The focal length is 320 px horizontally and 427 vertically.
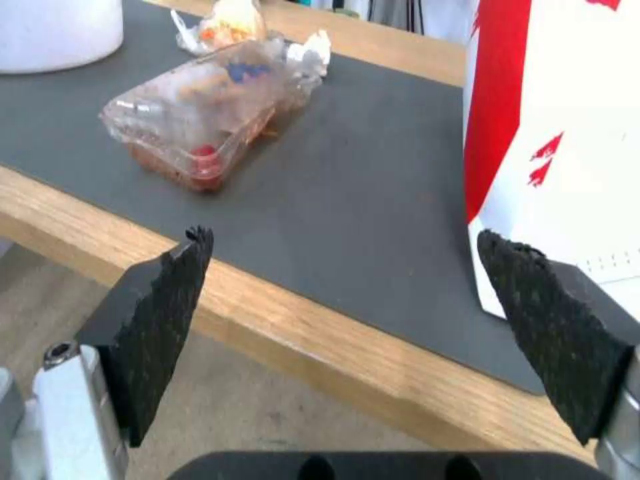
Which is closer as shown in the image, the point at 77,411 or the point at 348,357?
the point at 77,411

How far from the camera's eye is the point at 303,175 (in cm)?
29.6

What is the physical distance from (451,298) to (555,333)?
13.2 centimetres

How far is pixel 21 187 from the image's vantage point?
24.0cm

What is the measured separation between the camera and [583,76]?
15.3 centimetres

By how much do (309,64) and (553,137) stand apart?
1.052ft

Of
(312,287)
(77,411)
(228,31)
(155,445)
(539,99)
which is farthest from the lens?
(155,445)

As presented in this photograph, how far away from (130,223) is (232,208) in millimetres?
72

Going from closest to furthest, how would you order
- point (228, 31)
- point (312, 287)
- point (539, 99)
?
point (539, 99) → point (312, 287) → point (228, 31)

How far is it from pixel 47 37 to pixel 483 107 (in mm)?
427

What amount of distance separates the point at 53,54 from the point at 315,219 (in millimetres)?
329

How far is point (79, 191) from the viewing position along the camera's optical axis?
9.59 inches

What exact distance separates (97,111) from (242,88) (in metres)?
0.141

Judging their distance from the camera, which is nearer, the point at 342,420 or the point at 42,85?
the point at 42,85

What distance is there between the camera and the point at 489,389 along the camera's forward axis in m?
0.179

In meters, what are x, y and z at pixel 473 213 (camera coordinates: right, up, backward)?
(0.099, 0.013, -0.210)

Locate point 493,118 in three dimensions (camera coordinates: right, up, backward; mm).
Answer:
(100, 53, -189)

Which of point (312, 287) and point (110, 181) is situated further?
point (110, 181)

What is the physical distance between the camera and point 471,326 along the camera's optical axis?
0.669ft

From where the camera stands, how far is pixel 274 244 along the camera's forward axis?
239 mm

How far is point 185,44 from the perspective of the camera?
1.438ft

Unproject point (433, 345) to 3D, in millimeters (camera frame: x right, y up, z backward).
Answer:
(67, -47, -193)

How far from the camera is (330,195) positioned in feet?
0.931
